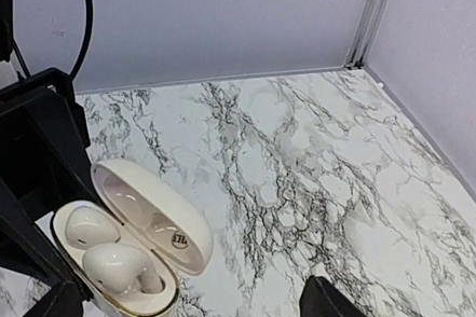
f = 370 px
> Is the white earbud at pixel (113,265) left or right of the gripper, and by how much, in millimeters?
22 mm to the left, approximately.
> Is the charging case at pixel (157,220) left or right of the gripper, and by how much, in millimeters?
11 mm to the left, approximately.
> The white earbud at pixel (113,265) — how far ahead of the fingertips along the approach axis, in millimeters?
Estimated 8 mm.
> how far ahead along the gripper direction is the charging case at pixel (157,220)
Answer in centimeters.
2.8 cm along the approach axis.
